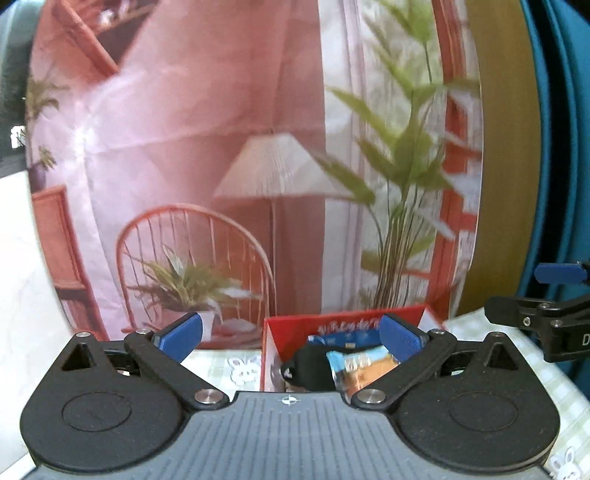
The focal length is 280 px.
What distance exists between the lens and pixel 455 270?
595 millimetres

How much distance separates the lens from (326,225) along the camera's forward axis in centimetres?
56.3

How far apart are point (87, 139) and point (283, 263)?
55.0cm

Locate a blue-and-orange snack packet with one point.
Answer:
(363,367)

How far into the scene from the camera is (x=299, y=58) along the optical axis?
0.43 m

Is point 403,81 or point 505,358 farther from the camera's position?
point 403,81

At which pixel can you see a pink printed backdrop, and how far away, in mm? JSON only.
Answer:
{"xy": [207, 155], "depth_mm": 503}

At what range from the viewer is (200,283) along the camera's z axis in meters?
0.60

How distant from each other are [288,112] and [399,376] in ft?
1.64

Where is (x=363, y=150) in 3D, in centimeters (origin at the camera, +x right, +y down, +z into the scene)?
(15.3, -19.6, 50.2)

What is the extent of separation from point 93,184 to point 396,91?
2.277 ft

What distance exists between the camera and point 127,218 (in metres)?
0.56

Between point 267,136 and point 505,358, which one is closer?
point 505,358

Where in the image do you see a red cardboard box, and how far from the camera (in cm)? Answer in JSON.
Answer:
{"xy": [291, 332], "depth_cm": 47.9}

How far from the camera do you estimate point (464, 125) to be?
46.5 centimetres

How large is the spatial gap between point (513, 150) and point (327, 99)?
48.9cm

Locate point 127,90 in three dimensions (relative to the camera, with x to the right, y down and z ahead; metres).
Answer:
(-0.341, -0.348, 0.453)

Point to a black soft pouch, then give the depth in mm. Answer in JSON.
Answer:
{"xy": [309, 365], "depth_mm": 383}

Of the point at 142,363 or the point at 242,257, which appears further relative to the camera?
the point at 242,257

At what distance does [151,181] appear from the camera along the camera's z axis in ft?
1.72

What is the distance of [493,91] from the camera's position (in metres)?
0.42
